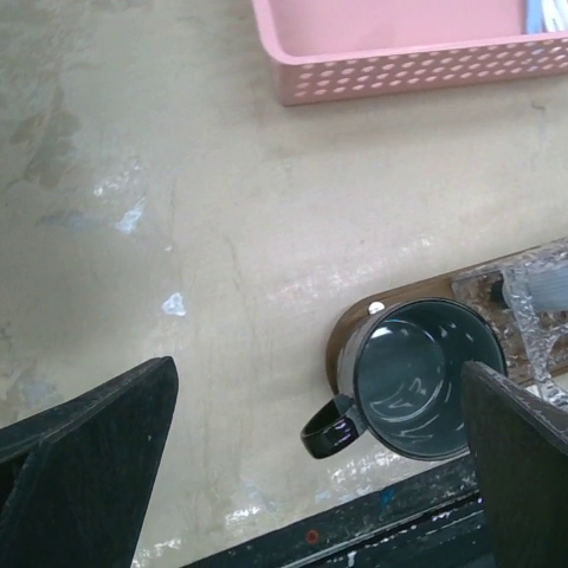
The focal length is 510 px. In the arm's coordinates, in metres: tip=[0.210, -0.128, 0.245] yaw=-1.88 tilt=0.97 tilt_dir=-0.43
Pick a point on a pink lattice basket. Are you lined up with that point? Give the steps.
Pink lattice basket: at (434, 46)
Going straight down, the gripper lands at: (276, 355)
Gap right in the picture ≈ 0.095 m
Gap up in the picture ≈ 0.202 m
Picture right, in the arm's axes = (cos(yaw), sin(yaw)) = (cos(-1.88), sin(-1.88)) = (-0.304, -0.953)
Picture up, in the arm's axes = (-sin(yaw), cos(yaw)) = (0.953, -0.304)
Move = gap right · picture right + gap up · picture up = 0.095 · (-0.304, -0.953) + 0.202 · (0.953, -0.304) = (0.164, -0.152) m
Target = tip + move = (0.210, -0.128) + (0.164, -0.152) = (0.374, -0.280) m
Length of the move = √(0.164² + (-0.152)²) = 0.224 m
Lined up (within 0.02 m)? 0.224 ≥ 0.02, so no
